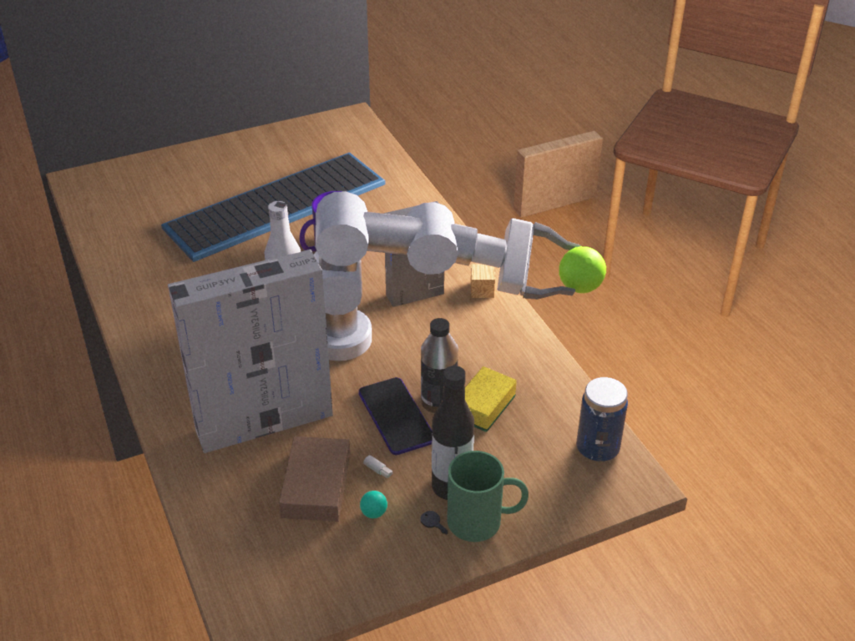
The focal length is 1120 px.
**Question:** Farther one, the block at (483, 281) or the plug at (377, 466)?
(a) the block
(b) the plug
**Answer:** (a) the block

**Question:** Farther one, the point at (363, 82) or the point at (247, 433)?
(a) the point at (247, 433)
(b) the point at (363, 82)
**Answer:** (b) the point at (363, 82)

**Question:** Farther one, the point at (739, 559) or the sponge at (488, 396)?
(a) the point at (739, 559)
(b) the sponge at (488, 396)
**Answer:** (a) the point at (739, 559)

